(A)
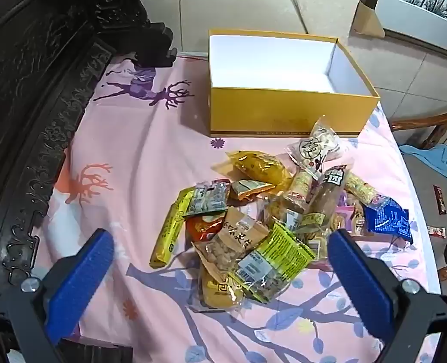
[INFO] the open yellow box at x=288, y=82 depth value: 0.610 meters
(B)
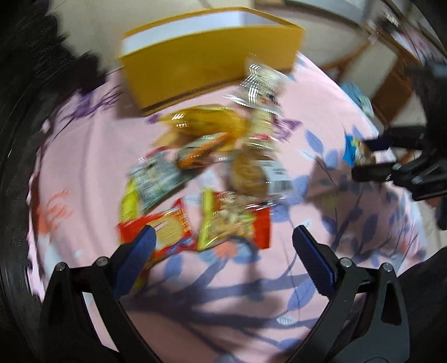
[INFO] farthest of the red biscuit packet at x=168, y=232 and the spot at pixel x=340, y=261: the red biscuit packet at x=168, y=232
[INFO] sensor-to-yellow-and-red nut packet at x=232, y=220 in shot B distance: 0.168 meters
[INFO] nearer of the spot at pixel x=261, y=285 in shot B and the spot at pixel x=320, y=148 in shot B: the spot at pixel x=261, y=285 in shot B
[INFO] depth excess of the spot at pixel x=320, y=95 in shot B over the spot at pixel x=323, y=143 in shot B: 0.051 meters
